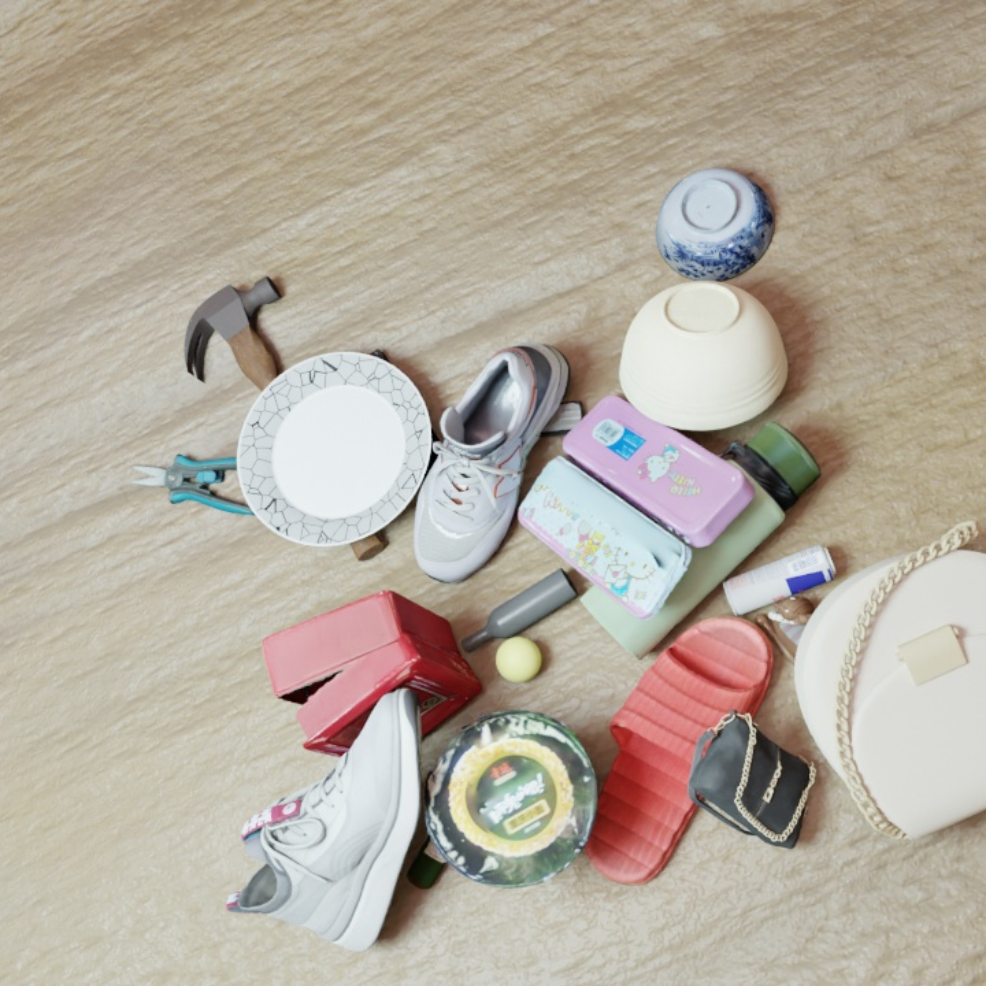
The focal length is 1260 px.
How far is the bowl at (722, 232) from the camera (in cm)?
117.2
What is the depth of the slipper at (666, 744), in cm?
105.6
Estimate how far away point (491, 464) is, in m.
1.06
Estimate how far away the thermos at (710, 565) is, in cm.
108.5
